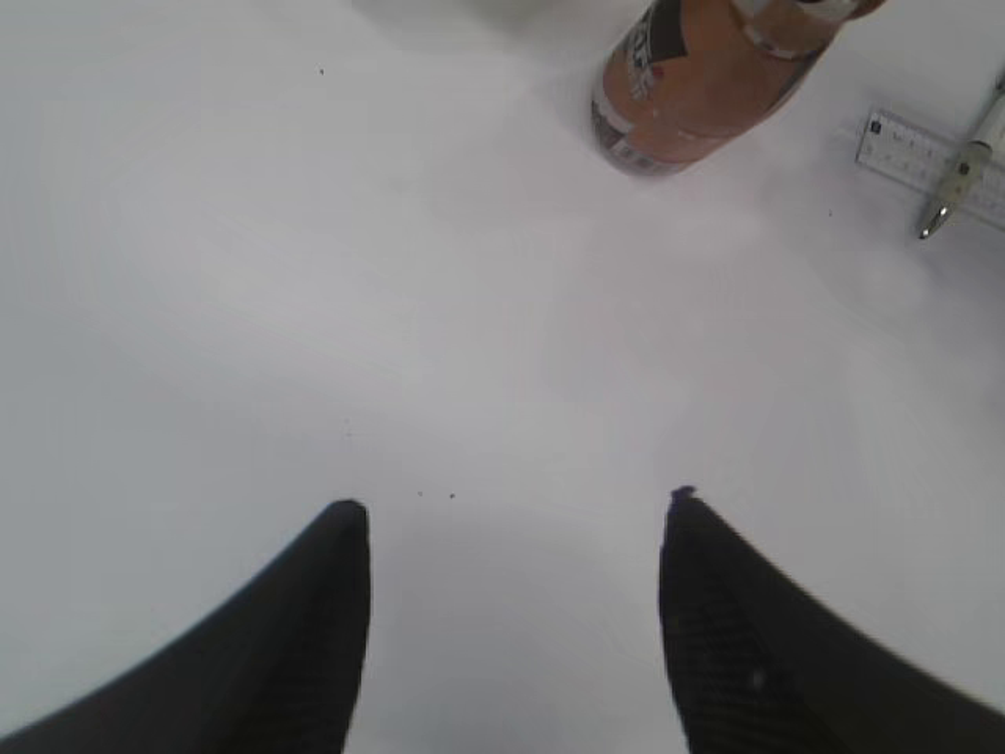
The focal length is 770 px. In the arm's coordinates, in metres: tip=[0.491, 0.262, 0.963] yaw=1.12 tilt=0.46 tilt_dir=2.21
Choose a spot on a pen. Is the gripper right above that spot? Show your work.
Pen: at (975, 156)
Going straight down, the gripper lands at: (402, 447)
Gap right in the image ≈ 0.264 m
Gap up in the image ≈ 0.134 m
Image right, in the arm's axes = (cos(yaw), sin(yaw)) = (cos(1.12), sin(1.12)) = (0.436, 0.900)
Image up, in the arm's axes = (-sin(yaw), cos(yaw)) = (-0.900, 0.436)
Move = gap right × image right + gap up × image up = 0.264 × (0.436, 0.900) + 0.134 × (-0.900, 0.436) = (-0.005, 0.296) m
New position = tip + move = (0.491, 0.262) + (-0.005, 0.296) = (0.486, 0.558) m
Distance to move = √((-0.005)² + 0.296²) = 0.296 m
Lined up (within 0.02 m)? 0.296 ≥ 0.02, so no
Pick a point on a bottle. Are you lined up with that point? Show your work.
Bottle: at (702, 69)
Going straight down, the gripper lands at: (402, 447)
Gap right in the image ≈ 0.084 m
Gap up in the image ≈ 0.126 m
Image right, in the arm's axes = (cos(yaw), sin(yaw)) = (cos(1.12), sin(1.12)) = (0.436, 0.900)
Image up, in the arm's axes = (-sin(yaw), cos(yaw)) = (-0.900, 0.436)
Move = gap right × image right + gap up × image up = 0.084 × (0.436, 0.900) + 0.126 × (-0.900, 0.436) = (-0.077, 0.131) m
New position = tip + move = (0.491, 0.262) + (-0.077, 0.131) = (0.414, 0.393) m
Distance to move = √((-0.077)² + 0.131²) = 0.152 m
Lined up (within 0.02 m)? 0.152 ≥ 0.02, so no
